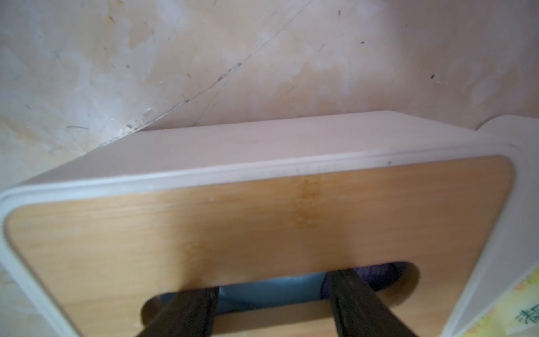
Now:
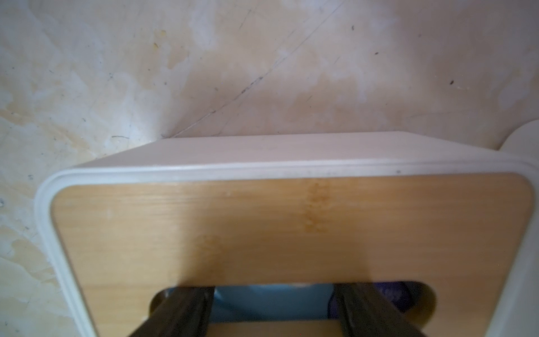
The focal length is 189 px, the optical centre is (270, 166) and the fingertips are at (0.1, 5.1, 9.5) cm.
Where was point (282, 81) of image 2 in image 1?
[263, 69]
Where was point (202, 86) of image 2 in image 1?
[172, 71]
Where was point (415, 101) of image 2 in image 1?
[397, 94]
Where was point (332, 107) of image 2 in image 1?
[315, 99]
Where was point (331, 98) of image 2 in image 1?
[314, 89]
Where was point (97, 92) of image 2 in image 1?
[41, 74]
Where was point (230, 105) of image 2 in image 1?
[205, 93]
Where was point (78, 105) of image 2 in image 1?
[18, 88]
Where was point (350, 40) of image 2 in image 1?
[336, 25]
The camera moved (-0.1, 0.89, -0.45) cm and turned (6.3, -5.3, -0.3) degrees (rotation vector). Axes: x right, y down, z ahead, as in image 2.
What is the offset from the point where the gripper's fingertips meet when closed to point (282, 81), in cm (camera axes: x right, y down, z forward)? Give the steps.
Same point in image 1: (263, 69)
Lens distortion: small
Without the rotation = (263, 69) rotated by (-6.3, 5.3, 0.3) degrees = (281, 94)
Parallax in y = 94 - 81 = 13 px
Pixels from centre = 94 - 166 = -72 px
Depth = (focal length * move down - pixels from centre * move ahead) / parallax = (189 * 0.89 - (-72) * (-0.45)) / 13 = (168.21 - 32.4) / 13 = 135.81 / 13 = 10.4 cm
Right of the camera ≈ 0.6 cm
Down from the camera ≈ -4.4 cm
Offset = (right, down, depth) - fingertips = (0.6, -4.4, 10.4) - (0.1, 5.1, 9.5) = (0.5, -9.5, 0.9) cm
Would closing now pinch that exact spot? no
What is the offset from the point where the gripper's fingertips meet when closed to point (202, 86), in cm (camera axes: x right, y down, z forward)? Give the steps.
Same point in image 1: (172, 71)
Lens distortion: small
Without the rotation = (172, 71) rotated by (-6.3, 5.3, 0.3) degrees = (197, 99)
Parallax in y = 99 - 86 = 13 px
Pixels from centre = 99 - 166 = -67 px
Depth = (focal length * move down - pixels from centre * move ahead) / parallax = (189 * 0.89 - (-67) * (-0.45)) / 13 = (168.21 - 30.15) / 13 = 138.06 / 13 = 10.6 cm
Right of the camera ≈ -3.9 cm
Down from the camera ≈ -4.2 cm
Offset = (right, down, depth) - fingertips = (-3.9, -4.2, 10.6) - (0.1, 5.1, 9.5) = (-4.0, -9.3, 1.1) cm
Would closing now pinch that exact spot? no
